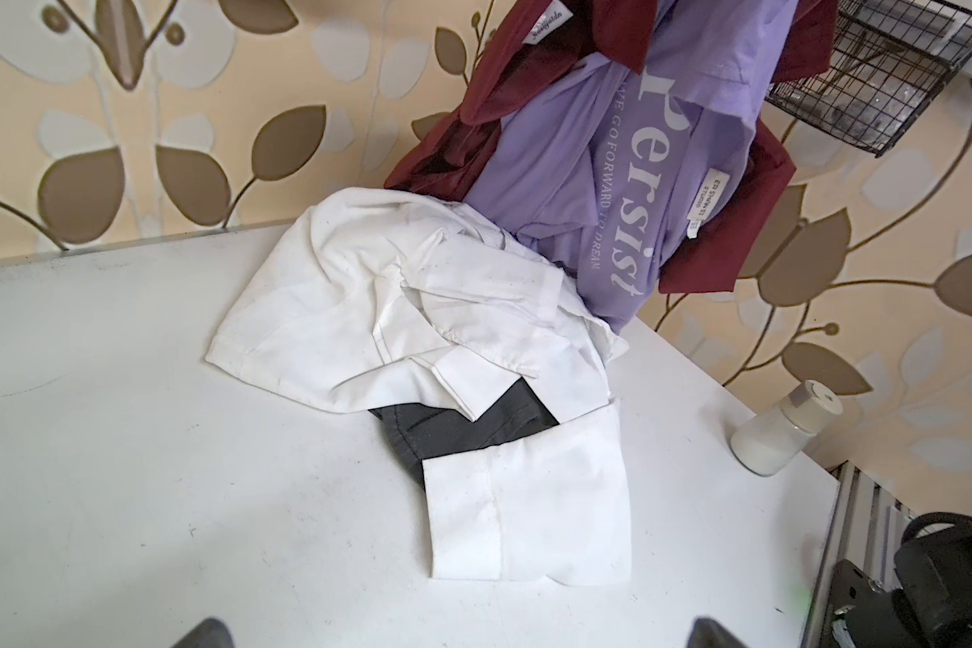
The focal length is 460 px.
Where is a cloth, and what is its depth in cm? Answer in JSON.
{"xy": [610, 148], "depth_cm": 46.7}
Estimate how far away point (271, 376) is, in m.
0.421
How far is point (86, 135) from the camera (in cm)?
41.4
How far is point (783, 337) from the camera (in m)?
0.662
